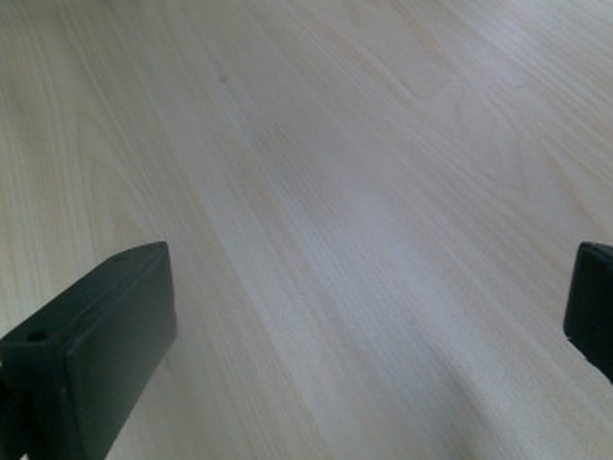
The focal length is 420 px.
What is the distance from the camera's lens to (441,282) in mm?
165

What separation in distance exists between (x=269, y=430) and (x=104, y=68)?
0.752ft

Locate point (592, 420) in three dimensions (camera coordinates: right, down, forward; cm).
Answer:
(9.7, 6.5, 13.5)

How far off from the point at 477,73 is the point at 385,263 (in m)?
0.124

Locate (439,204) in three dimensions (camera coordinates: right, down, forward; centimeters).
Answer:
(6.0, -1.2, 18.3)

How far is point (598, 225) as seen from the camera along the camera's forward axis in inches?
6.61

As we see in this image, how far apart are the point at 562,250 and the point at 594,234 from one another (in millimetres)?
17

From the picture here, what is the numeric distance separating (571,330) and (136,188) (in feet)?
0.625

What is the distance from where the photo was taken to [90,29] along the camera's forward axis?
0.280 meters

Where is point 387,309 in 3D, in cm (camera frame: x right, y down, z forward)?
(3.2, 3.1, 16.3)

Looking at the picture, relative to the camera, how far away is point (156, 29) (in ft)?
0.890

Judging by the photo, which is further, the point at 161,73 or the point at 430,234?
the point at 161,73

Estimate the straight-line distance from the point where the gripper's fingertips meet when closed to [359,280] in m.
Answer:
0.061

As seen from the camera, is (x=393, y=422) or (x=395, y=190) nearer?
(x=393, y=422)

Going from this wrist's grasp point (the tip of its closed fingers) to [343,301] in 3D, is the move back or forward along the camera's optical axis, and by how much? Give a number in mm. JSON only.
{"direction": "forward", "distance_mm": 55}

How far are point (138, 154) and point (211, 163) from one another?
0.133 feet

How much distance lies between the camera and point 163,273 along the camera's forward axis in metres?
0.092

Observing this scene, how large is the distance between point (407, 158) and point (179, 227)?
11.1 cm

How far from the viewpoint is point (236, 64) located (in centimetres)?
24.5

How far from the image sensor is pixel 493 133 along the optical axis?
0.198 m

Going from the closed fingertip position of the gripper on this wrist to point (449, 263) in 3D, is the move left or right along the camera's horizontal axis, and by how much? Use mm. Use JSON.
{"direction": "right", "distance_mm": 43}

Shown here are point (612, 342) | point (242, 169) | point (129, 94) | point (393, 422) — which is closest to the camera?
point (612, 342)

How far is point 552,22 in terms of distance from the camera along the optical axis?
0.758 feet

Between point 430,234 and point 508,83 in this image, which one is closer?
point 430,234

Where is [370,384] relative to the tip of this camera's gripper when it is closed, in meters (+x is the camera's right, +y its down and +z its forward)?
(0.008, 0.050, 0.039)

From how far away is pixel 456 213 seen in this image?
0.179 meters

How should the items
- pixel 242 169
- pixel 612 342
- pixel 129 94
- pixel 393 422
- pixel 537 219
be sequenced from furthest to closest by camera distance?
pixel 129 94, pixel 242 169, pixel 537 219, pixel 393 422, pixel 612 342
